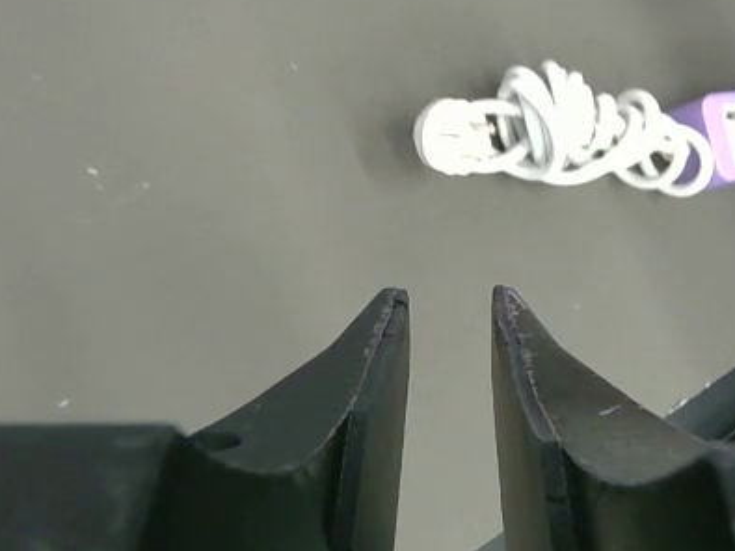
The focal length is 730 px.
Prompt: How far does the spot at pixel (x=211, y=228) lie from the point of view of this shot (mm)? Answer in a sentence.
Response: In this image, the depth of the spot at pixel (x=211, y=228) is roughly 325 millimetres.

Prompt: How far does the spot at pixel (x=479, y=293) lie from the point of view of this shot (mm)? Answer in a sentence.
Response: In this image, the depth of the spot at pixel (x=479, y=293) is roughly 360 millimetres.

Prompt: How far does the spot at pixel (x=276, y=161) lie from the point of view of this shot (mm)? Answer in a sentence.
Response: In this image, the depth of the spot at pixel (x=276, y=161) is roughly 336 millimetres.

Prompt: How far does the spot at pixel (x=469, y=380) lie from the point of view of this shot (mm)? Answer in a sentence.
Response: In this image, the depth of the spot at pixel (x=469, y=380) is roughly 355 millimetres.

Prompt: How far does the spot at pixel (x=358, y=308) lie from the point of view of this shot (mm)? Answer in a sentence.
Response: In this image, the depth of the spot at pixel (x=358, y=308) is roughly 342 millimetres.

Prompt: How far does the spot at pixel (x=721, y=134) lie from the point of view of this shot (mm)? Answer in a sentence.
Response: In this image, the depth of the spot at pixel (x=721, y=134) is roughly 369 millimetres.

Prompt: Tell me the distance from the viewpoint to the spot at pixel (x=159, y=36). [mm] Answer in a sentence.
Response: Along the camera's viewing axis, the spot at pixel (x=159, y=36) is 325 millimetres out.

